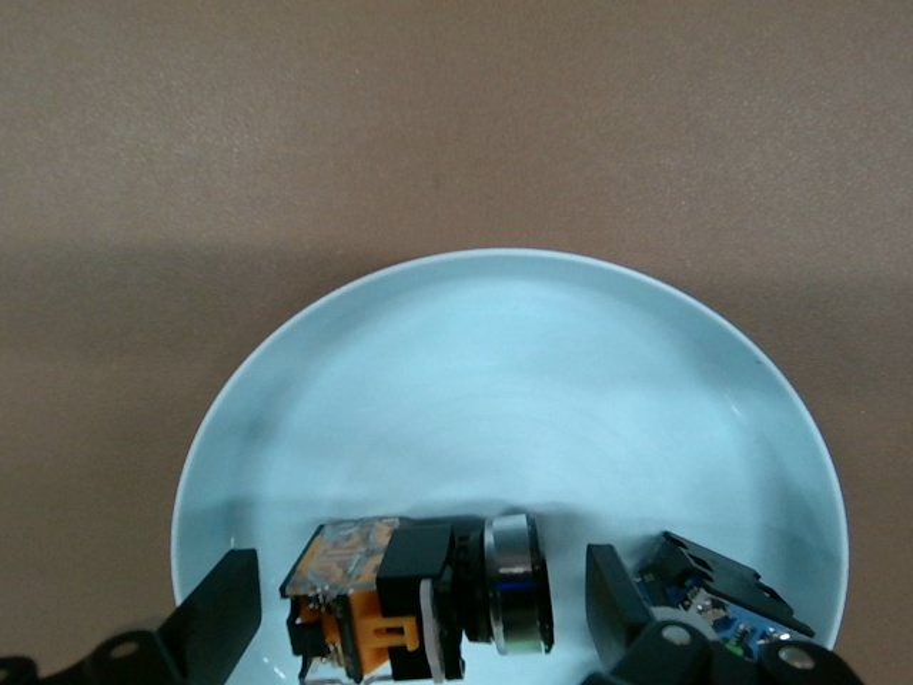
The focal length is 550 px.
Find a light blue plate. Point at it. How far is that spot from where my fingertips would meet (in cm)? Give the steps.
Where the fingertips would meet: pixel (426, 557), depth ~ 16.4 cm
Light blue plate: pixel (557, 386), depth ~ 15.8 cm
Ahead = object depth - fingertip depth = 15.8 - 16.4 = -0.6 cm
Right of the fingertips ~ 3.8 cm
Down from the fingertips ~ -5.2 cm
Distance = sqrt(ahead**2 + right**2 + down**2) = sqrt((-0.6)**2 + 3.8**2 + (-5.2)**2) = 6.5 cm
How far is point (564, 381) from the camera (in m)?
0.16
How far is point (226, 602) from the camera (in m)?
0.13
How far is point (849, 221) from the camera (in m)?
0.15
